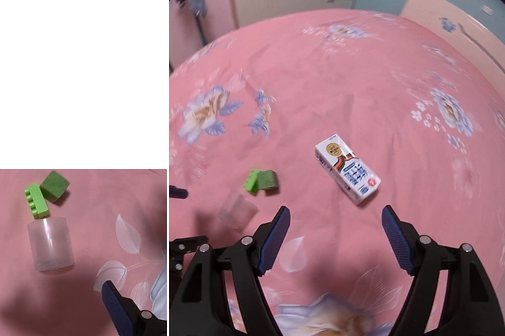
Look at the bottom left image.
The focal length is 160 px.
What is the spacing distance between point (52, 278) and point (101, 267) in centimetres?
7.1

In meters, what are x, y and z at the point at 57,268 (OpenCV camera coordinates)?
(-0.031, 0.019, 0.183)

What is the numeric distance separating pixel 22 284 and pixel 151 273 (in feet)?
0.683

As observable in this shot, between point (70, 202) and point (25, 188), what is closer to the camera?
point (25, 188)

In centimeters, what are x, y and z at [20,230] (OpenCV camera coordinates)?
(-8.0, -2.8, 18.2)

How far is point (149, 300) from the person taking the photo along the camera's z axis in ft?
0.811

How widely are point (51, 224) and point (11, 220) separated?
55 millimetres

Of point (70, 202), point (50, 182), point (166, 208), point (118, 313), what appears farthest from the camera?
point (166, 208)

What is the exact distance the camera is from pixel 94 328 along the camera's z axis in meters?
0.206

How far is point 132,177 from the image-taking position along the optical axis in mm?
260

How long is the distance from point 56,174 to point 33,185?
33 mm

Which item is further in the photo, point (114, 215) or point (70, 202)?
point (114, 215)

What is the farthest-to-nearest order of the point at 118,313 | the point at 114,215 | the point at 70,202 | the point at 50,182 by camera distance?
the point at 114,215, the point at 70,202, the point at 50,182, the point at 118,313

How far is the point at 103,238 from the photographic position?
0.733 feet

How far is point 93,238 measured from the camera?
8.58 inches

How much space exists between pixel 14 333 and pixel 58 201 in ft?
0.621

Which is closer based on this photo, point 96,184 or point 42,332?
point 42,332

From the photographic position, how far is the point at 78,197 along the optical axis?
21.6 cm

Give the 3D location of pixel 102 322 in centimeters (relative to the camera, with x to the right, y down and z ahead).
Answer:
(3.1, 10.2, 21.1)

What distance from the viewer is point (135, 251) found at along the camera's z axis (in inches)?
9.51

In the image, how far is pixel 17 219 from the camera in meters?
0.181

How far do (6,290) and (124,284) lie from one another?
6.62 inches

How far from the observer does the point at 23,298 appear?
176 mm
